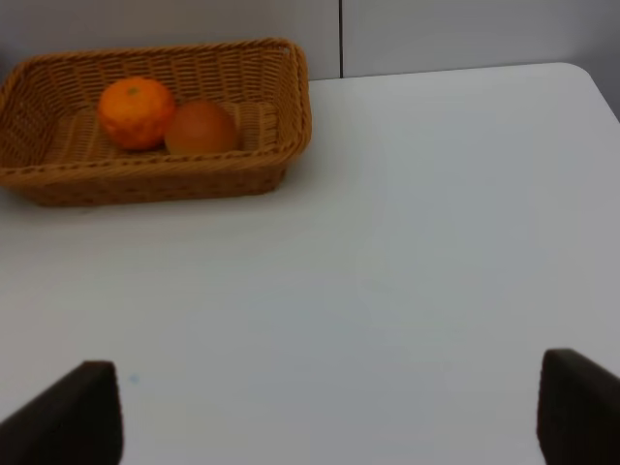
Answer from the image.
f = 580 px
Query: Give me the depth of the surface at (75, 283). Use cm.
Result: 49.4 centimetres
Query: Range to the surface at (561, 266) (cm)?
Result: 47.0 centimetres
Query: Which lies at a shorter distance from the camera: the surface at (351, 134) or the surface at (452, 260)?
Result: The surface at (452, 260)
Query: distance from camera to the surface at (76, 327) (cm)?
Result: 46.2 centimetres
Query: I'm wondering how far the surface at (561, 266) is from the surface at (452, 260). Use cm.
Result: 8.4 centimetres
